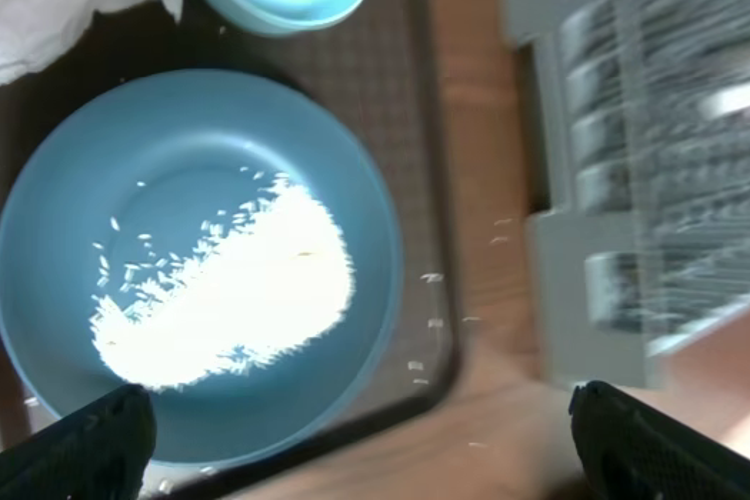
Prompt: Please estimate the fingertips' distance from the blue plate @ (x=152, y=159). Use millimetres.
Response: 219

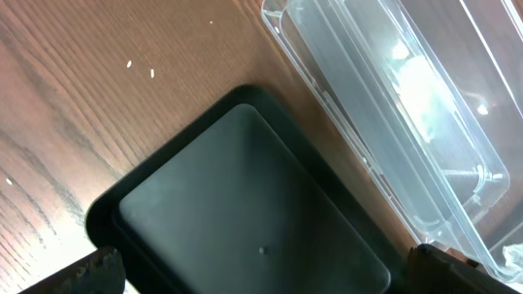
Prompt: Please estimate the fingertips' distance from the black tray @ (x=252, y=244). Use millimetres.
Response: 215

